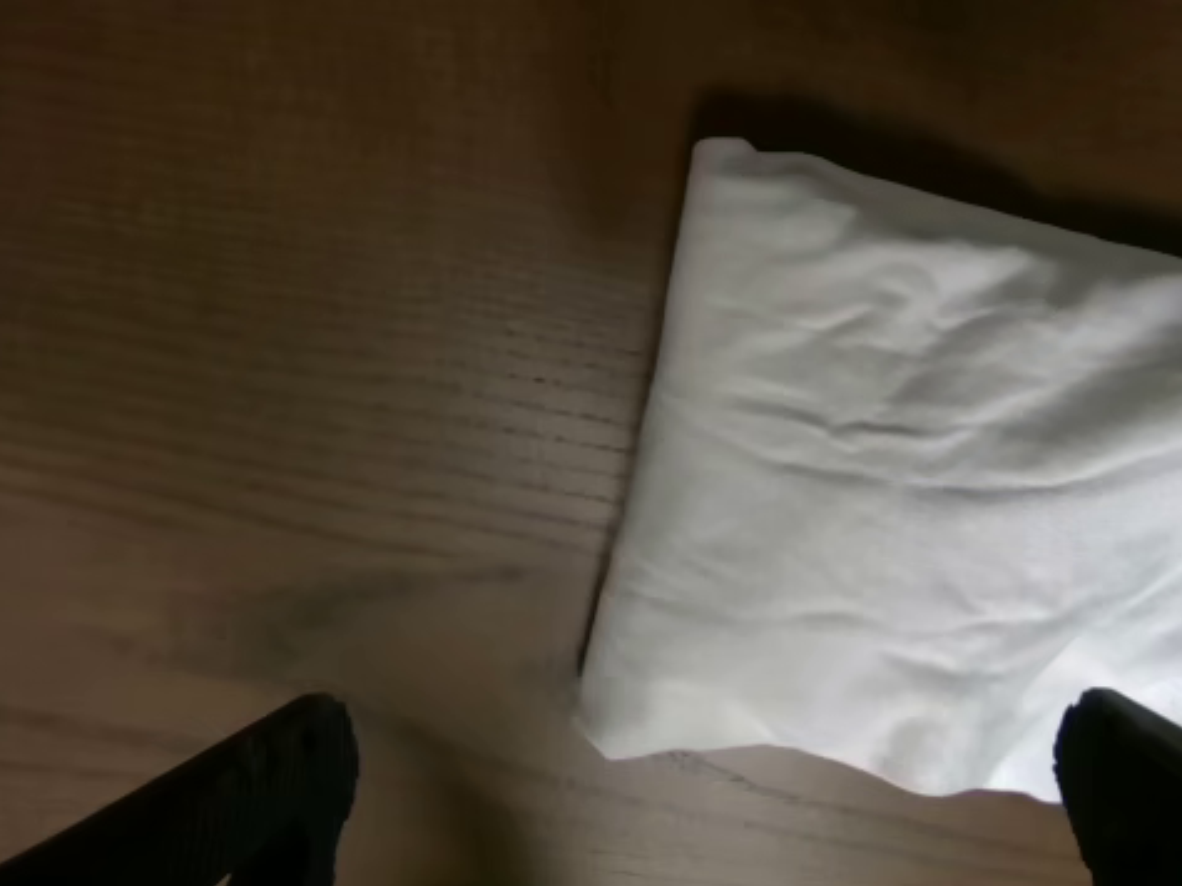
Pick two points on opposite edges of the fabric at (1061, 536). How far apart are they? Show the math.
Physical span ≈ 13.5 cm
Opposite edges: (1008, 787), (1123, 246)
Apparent span = √((1123 − 1008)² + (787 − 246)²) = 553 px
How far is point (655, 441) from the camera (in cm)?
18.3
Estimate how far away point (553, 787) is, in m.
0.243
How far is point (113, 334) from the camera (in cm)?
19.2
